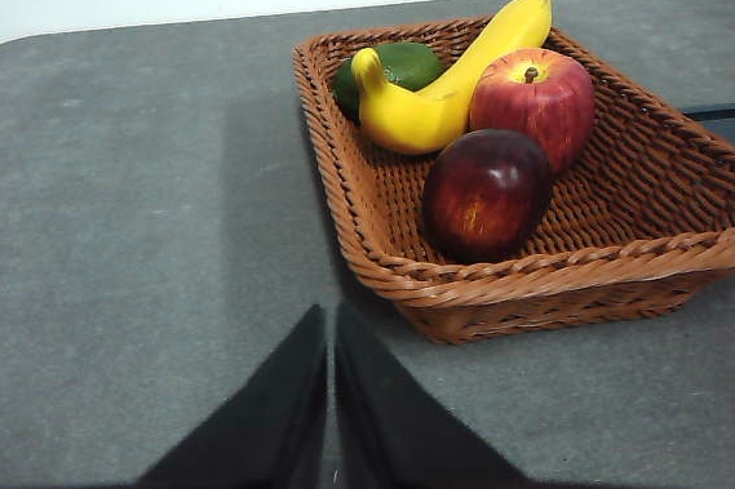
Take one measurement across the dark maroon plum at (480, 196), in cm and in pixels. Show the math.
Physical size ≈ 6.0 cm
Opposite edges: (423, 196), (550, 196)
Apparent size = 550 - 423 = 127 px
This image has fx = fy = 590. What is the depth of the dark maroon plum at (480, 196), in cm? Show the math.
Distance = focal length · physical size / apparent size = 590 · 6.0 / 127 = 27.9 cm
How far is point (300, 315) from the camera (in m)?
0.28
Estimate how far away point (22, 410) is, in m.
0.25
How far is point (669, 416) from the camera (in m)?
0.23
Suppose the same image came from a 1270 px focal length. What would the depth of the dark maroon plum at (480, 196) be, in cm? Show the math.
Distance = focal length · physical size / apparent size = 1270 · 6.0 / 127 = 60.0 cm
